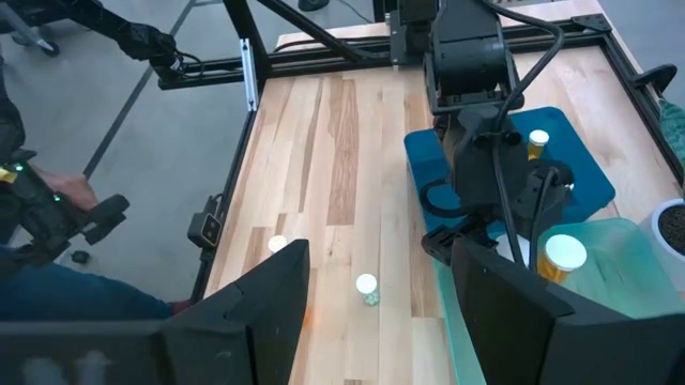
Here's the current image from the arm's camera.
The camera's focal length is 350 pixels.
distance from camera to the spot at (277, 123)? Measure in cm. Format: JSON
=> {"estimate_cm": 75.2}
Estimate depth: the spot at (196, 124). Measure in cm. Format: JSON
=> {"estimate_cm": 217.7}
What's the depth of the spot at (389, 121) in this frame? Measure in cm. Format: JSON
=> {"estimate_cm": 69.9}
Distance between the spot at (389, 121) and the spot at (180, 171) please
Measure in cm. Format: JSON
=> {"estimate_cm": 163.0}
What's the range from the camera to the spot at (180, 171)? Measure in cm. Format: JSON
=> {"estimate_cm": 195.8}
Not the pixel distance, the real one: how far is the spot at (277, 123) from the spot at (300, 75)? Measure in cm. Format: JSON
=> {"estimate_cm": 16.6}
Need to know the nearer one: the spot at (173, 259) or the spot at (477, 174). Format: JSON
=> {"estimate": "spot at (477, 174)"}
